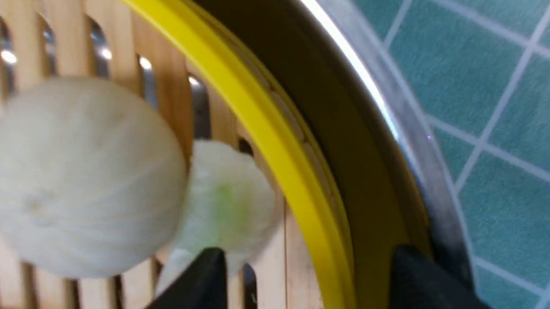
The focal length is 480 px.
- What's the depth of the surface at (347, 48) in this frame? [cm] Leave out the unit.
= 10.7
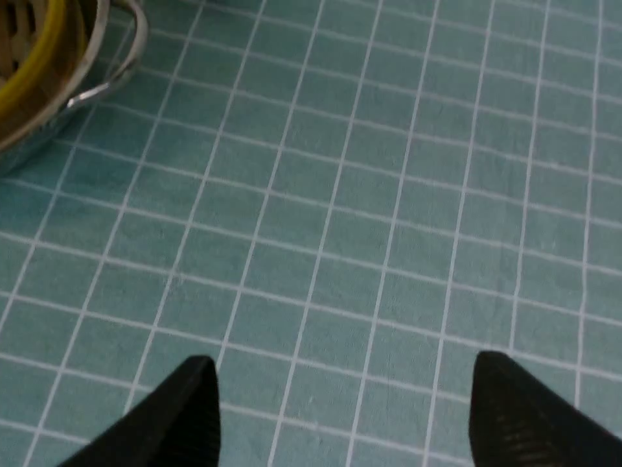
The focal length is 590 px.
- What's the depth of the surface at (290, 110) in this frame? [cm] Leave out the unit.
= 47.1
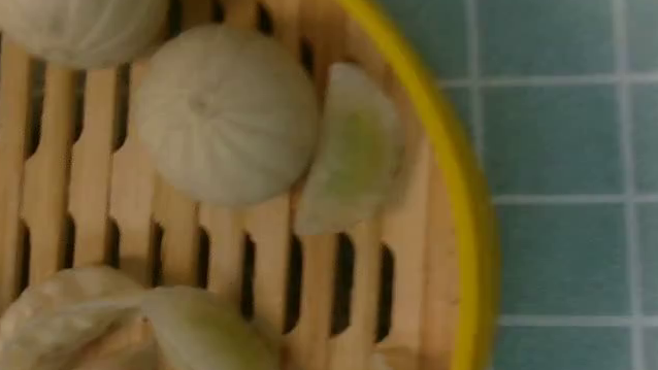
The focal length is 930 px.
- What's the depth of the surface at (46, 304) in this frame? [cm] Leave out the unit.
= 27.5
